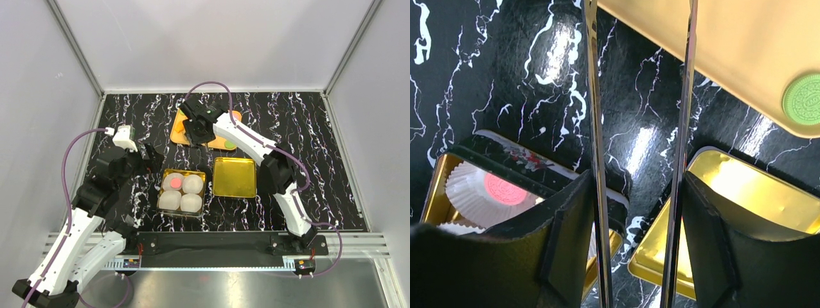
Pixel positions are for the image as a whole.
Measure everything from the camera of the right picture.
Q1. The gripper must shift which way to line up with the green cookie at (812, 99), left or right?
A1. right

Q2. From the jaws, how far left or right is the smooth tray at (751, 30) (cm)?
A2. right: 9.2 cm

Q3. Moving forward 20 cm along where it's aimed, does the hand stay short of the green cookie at (812, 99)?
A3. no

Q4. How far ahead of the fingertips is the smooth tray at (751, 30), measured along the gripper's pointing direction (cm)?
A4. 13.0 cm

